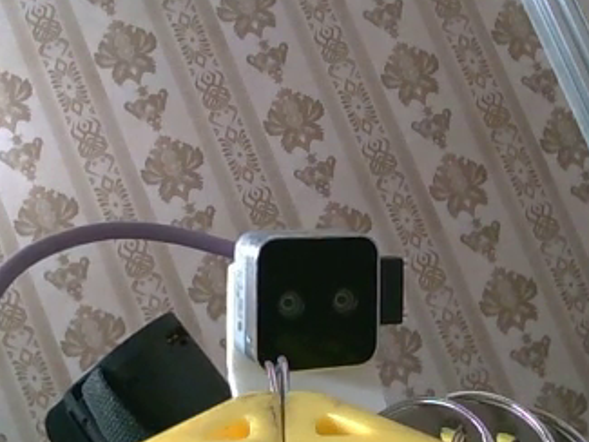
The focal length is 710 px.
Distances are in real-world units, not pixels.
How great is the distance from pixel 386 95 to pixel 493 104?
4.84 inches

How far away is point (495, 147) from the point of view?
0.795 metres

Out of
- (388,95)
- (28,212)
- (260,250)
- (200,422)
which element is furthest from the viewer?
(388,95)

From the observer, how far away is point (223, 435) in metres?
0.081

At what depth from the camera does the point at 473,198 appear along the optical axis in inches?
31.11

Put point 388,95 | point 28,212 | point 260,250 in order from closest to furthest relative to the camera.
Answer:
1. point 260,250
2. point 28,212
3. point 388,95

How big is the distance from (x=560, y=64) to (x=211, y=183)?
1.365ft

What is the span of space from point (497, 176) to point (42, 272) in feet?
1.649

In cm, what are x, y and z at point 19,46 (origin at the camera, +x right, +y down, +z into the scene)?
(-29.5, -18.7, 73.5)

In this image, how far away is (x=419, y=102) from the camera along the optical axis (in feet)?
2.583

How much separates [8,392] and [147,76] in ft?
1.172

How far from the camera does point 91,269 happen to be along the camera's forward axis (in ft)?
2.437

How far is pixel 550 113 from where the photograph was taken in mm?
802

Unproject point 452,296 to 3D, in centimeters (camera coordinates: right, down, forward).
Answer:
(17.1, 8.0, 78.4)

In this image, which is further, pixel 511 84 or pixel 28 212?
pixel 511 84

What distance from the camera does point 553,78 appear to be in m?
0.804

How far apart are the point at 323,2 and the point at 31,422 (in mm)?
544

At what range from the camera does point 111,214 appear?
746mm

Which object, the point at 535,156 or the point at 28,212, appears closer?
the point at 28,212

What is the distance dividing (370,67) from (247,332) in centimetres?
60.8

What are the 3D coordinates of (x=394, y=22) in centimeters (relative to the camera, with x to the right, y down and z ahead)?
(11.2, -22.4, 78.6)

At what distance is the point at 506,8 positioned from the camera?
80.0cm

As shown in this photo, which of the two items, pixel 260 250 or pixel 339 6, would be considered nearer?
pixel 260 250
